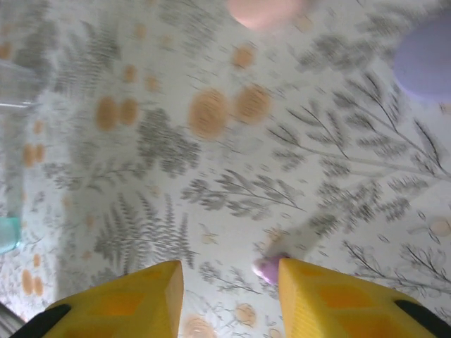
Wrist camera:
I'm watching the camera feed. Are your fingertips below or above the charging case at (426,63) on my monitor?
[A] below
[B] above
A
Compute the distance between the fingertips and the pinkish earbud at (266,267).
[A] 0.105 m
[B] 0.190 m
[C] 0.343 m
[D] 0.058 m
A
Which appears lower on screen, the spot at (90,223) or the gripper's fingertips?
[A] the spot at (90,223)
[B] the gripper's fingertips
B
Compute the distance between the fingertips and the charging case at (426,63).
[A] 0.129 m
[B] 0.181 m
A
